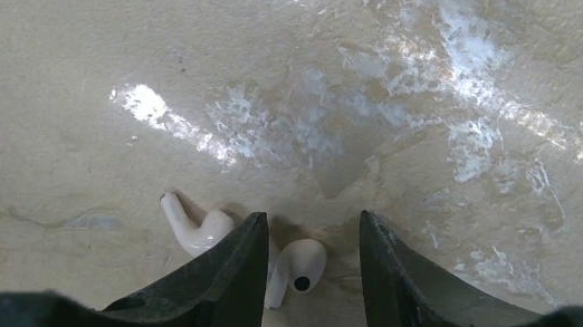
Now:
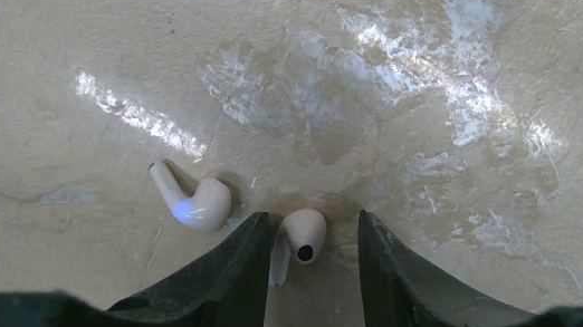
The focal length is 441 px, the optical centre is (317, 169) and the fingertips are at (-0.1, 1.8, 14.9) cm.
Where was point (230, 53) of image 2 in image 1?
[237, 90]
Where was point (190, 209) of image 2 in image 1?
[197, 239]
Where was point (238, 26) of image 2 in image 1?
[244, 65]
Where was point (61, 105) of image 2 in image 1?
[83, 138]
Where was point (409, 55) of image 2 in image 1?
[409, 92]
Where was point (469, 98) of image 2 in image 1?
[470, 135]
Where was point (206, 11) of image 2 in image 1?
[214, 51]
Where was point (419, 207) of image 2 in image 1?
[421, 241]
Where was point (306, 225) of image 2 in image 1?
[307, 253]
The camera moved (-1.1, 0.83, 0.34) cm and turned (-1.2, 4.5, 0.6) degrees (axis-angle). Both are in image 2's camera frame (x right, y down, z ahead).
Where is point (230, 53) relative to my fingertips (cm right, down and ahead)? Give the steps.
In image 1: (237, 90)
Lens distortion: small
With the camera's turn undone = (237, 90) rotated by (1.2, -4.5, -0.6) degrees = (199, 80)
Parallax in x = 199 - 230 = -31 px
Pixels from centre = 199 - 317 = -118 px
Depth = (focal length × move right - pixels from centre × move ahead) / parallax = (441 × (-1.1) - (-118) × 0.34) / (-31) = (-485.1 - (-40.12)) / (-31) = -444.98 / (-31) = 14.4 cm
Right of the camera = (x - centre x) × depth / focal length = (230 - 317) × 14.4 / 441 = -2.8 cm
Down from the camera = (y - centre y) × depth / focal length = (53 - 169) × 14.4 / 441 = -3.8 cm
Offset = (right, down, depth) - fingertips = (-2.8, -3.8, 14.4) - (-0.1, 1.8, 14.9) = (-2.7, -5.6, -0.5) cm
Is that point where the fingertips would close? no
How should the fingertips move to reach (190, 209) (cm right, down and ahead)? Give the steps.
In image 1: (197, 239)
Lens distortion: small
With the camera's turn undone = (197, 239) rotated by (1.2, -4.5, -0.6) degrees = (160, 233)
Parallax in x = 160 - 190 = -30 px
Pixels from centre = 160 - 317 = -157 px
Depth = (focal length × move right - pixels from centre × move ahead) / parallax = (441 × (-1.1) - (-157) × 0.34) / (-30) = (-485.1 - (-53.38)) / (-30) = -431.72 / (-30) = 14.4 cm
Right of the camera = (x - centre x) × depth / focal length = (190 - 317) × 14.4 / 441 = -4.1 cm
Down from the camera = (y - centre y) × depth / focal length = (209 - 169) × 14.4 / 441 = 1.3 cm
Offset = (right, down, depth) - fingertips = (-4.1, 1.3, 14.4) - (-0.1, 1.8, 14.9) = (-4.0, -0.5, -0.5) cm
Is that point where the fingertips would close? maybe
